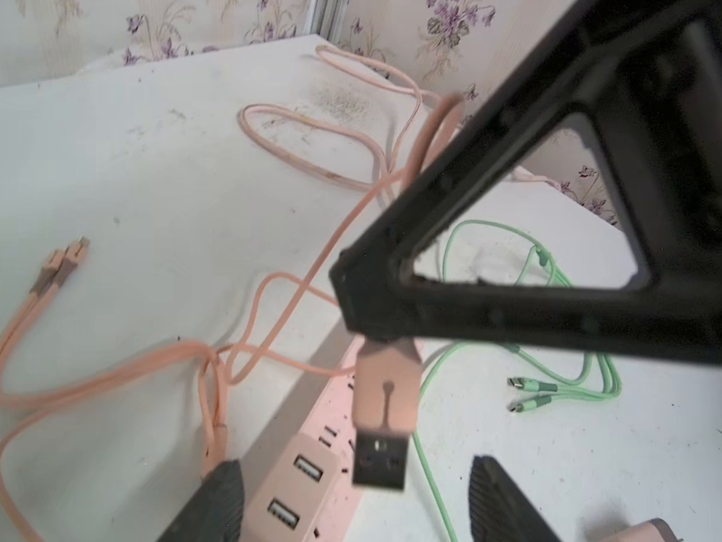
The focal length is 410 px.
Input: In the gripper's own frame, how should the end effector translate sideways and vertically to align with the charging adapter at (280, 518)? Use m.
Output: left: 0.030 m / down: 0.067 m
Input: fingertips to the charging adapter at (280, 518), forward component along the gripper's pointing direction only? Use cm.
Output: around 3.2 cm
